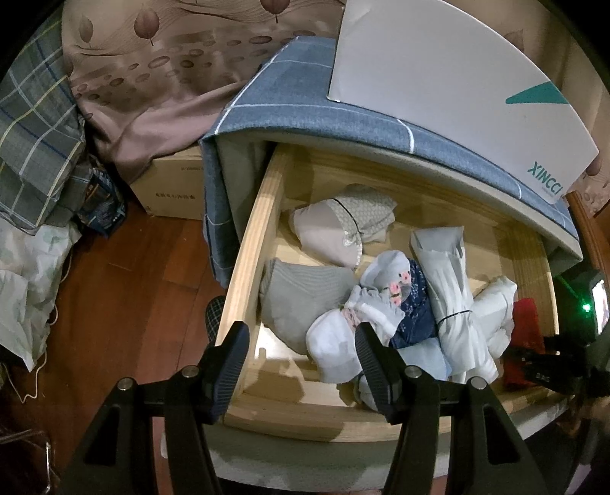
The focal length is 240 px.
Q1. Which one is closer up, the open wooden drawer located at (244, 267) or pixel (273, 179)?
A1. The open wooden drawer located at (244, 267).

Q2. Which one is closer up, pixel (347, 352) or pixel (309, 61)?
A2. Pixel (347, 352).

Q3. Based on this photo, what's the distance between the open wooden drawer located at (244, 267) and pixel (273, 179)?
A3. 82 mm.

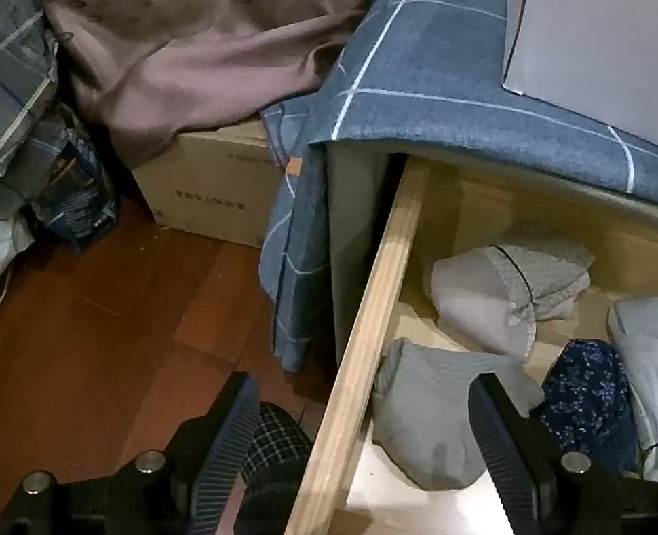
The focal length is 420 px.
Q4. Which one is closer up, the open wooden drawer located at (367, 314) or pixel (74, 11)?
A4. The open wooden drawer located at (367, 314).

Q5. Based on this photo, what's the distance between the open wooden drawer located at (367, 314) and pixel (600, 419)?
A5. 155 mm.

